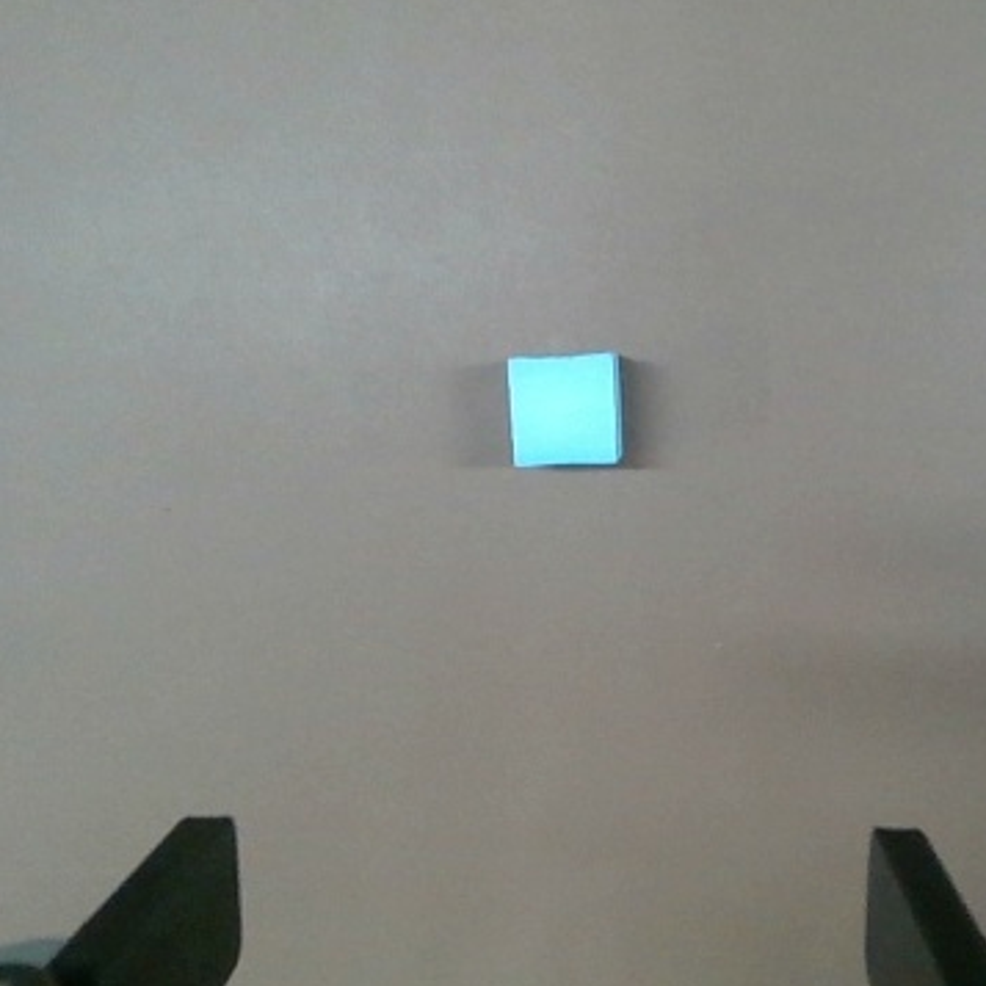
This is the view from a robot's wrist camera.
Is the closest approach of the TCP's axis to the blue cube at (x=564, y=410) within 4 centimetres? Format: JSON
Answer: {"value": false}
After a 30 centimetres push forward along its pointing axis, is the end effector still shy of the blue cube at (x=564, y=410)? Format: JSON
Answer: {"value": true}
